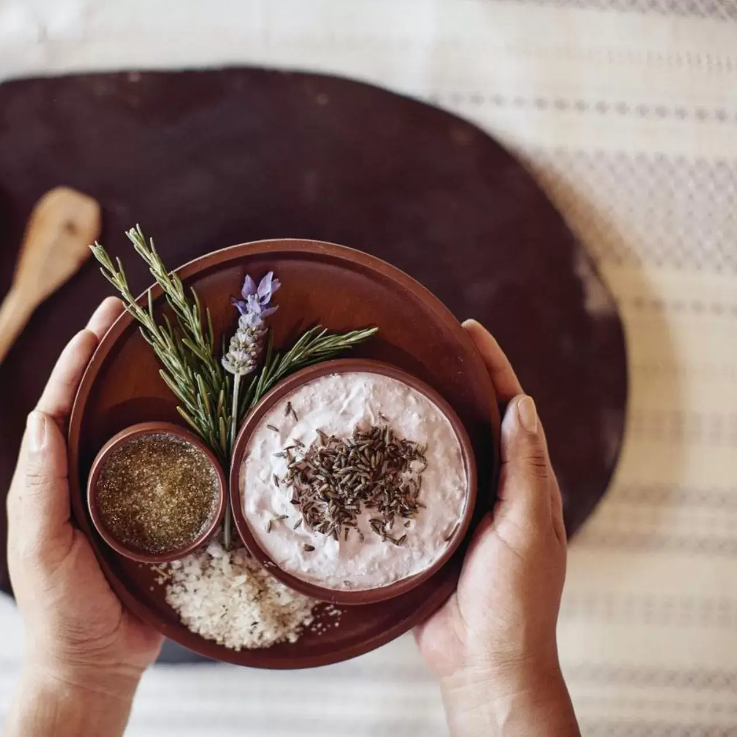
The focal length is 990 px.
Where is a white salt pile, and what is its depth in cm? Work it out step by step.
Pixel: (234, 599)
Opposite edges: (157, 567), (307, 626)
Apparent size = √((307 − 157)² + (626 − 567)²) = 161 px
Real size ≈ 8.7 cm
Depth = focal length × real size ÷ apparent size = 990 × 8.7 ÷ 161 = 53.5 cm
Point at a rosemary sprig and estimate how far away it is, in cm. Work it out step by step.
Pixel: (179, 347)
Opposite edges: (130, 232), (227, 455)
Apparent size = √((227 − 130)² + (455 − 232)²) = 243 px
Real size ≈ 12.8 cm
Depth = focal length × real size ÷ apparent size = 990 × 12.8 ÷ 243 = 52.1 cm
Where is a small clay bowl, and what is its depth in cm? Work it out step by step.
Pixel: (283, 393)
Opposite edges: (323, 362), (372, 601)
Apparent size = √((372 − 323)² + (601 − 362)²) = 244 px
Real size ≈ 12.3 cm
Depth = focal length × real size ÷ apparent size = 990 × 12.3 ÷ 244 = 49.9 cm
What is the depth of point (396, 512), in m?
0.496
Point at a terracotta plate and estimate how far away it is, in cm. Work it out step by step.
Pixel: (300, 308)
Opposite edges: (135, 610), (400, 272)
Apparent size = √((400 − 135)² + (610 − 272)²) = 429 px
Real size ≈ 23.3 cm
Depth = focal length × real size ÷ apparent size = 990 × 23.3 ÷ 429 = 53.8 cm
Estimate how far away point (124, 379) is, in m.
0.536
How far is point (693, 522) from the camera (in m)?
0.654
